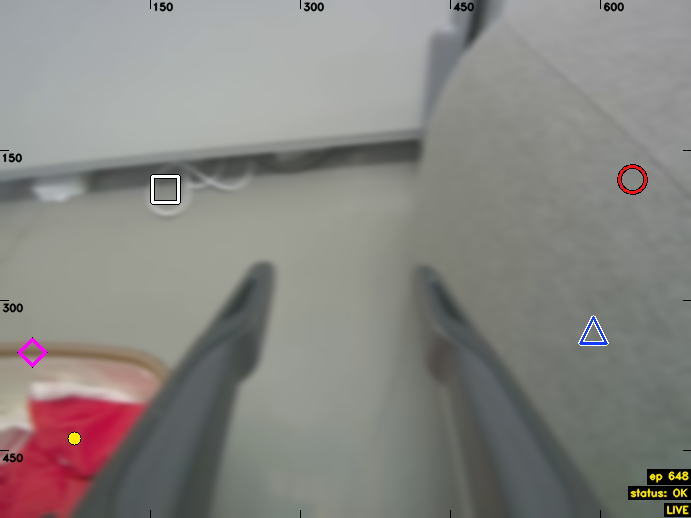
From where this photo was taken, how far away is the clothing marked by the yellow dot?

287 mm

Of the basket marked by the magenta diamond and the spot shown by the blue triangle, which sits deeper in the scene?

The basket marked by the magenta diamond

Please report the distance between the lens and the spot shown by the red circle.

119 mm

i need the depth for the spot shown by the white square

668 mm

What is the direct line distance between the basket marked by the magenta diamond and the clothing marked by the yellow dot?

81 mm

